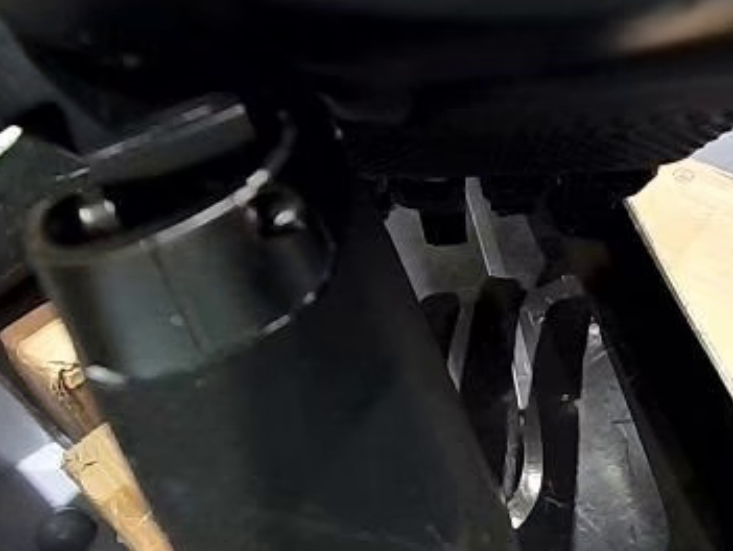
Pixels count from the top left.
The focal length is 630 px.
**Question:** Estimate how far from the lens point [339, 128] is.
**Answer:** 6.5 cm

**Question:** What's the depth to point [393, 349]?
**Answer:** 6.4 cm

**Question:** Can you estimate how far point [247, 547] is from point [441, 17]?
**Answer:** 5.3 cm

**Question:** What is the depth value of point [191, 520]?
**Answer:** 6.4 cm

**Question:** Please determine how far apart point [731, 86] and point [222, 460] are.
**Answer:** 6.0 cm

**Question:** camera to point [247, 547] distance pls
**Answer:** 6.5 cm

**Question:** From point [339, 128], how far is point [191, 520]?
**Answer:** 4.2 cm

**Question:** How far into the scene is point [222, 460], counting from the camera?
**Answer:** 6.3 cm

